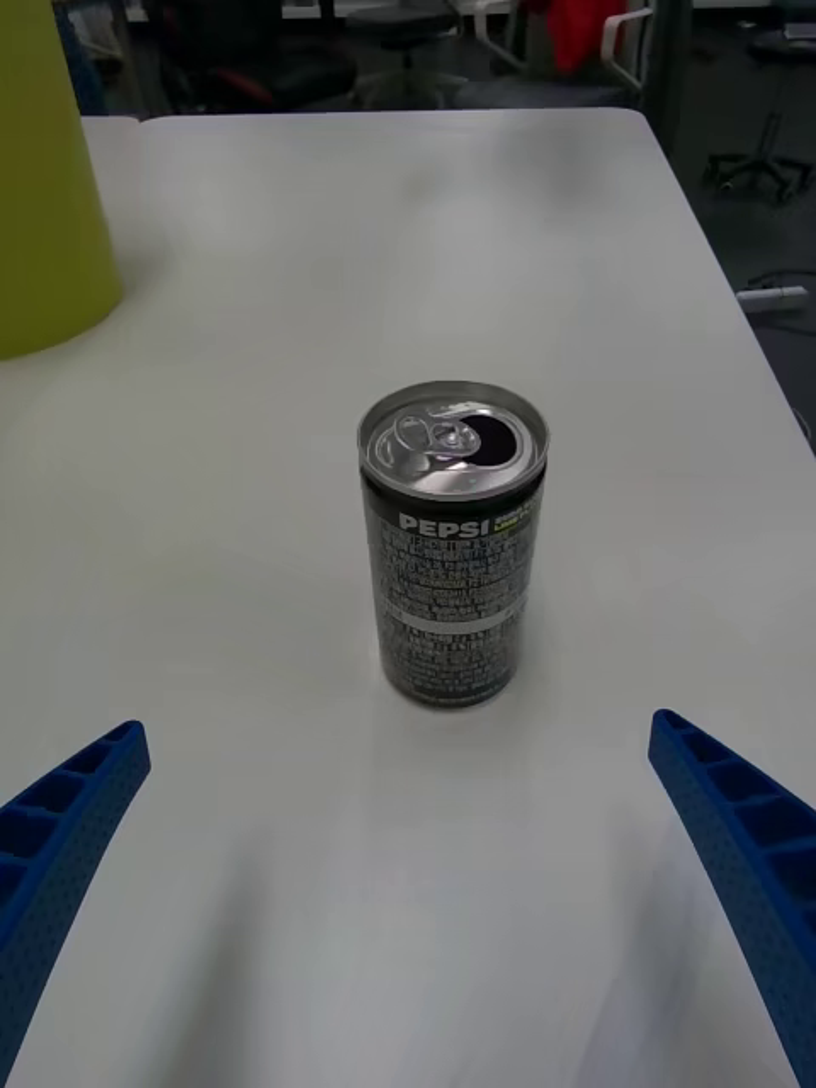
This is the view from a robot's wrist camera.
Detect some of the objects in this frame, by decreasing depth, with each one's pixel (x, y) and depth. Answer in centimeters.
black office chair: [402, 28], 328.4 cm
black office chair: [787, 177], 278.4 cm
black office chair: [215, 55], 220.6 cm
red cloth: [575, 28], 218.4 cm
black office chair: [645, 51], 216.4 cm
yellow-green cylinder: [60, 277], 42.2 cm

